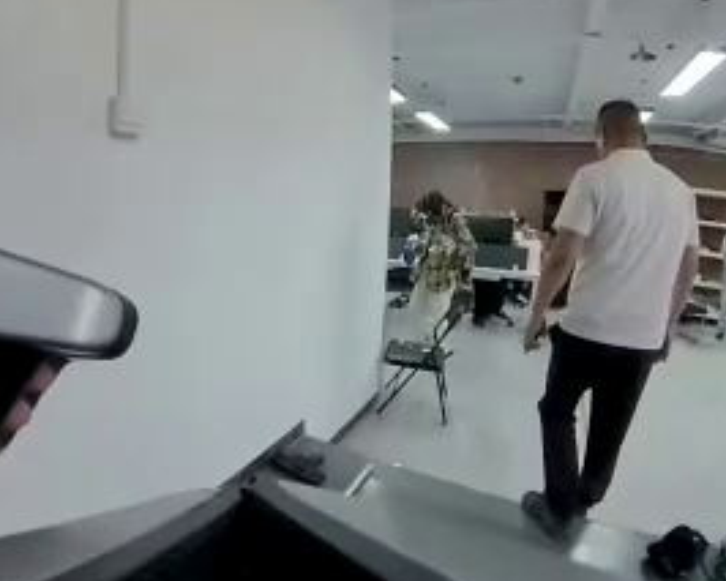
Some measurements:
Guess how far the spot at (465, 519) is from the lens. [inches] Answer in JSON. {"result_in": 59}
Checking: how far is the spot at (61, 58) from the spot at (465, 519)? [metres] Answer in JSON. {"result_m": 1.92}
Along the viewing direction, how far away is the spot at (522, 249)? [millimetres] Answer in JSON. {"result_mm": 4309}
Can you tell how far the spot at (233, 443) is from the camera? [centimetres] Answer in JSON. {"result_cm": 147}
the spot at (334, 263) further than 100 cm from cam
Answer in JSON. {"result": true}
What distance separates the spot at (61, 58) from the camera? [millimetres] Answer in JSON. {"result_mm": 677}
